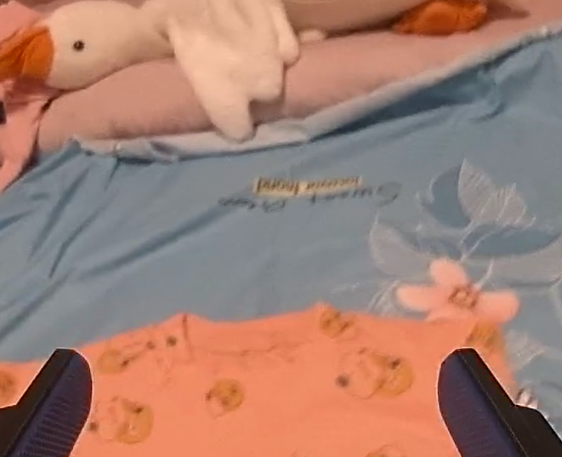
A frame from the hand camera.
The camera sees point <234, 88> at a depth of 60.3 centimetres.
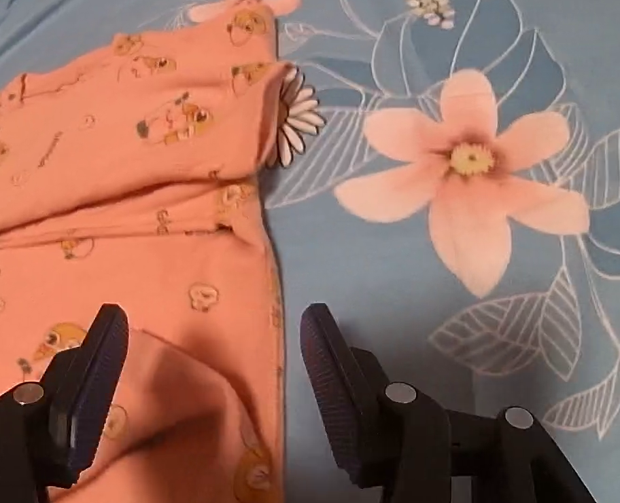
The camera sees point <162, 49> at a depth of 24.5 centimetres.
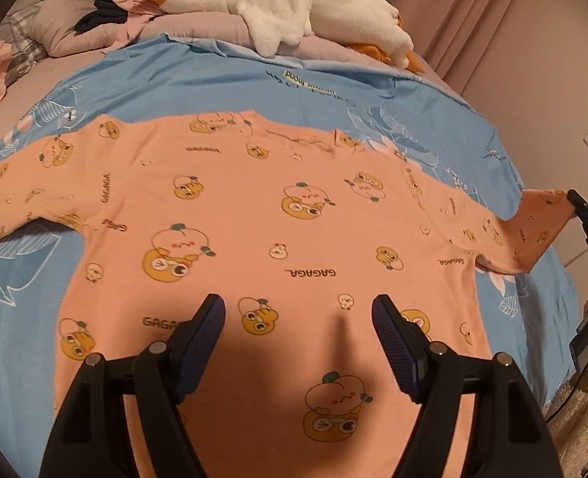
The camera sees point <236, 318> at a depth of 13.7 centimetres.
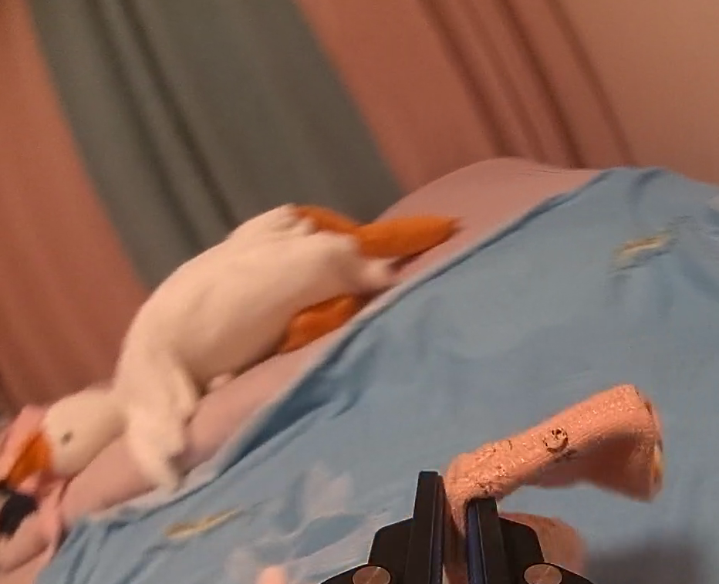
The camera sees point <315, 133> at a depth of 130.5 centimetres.
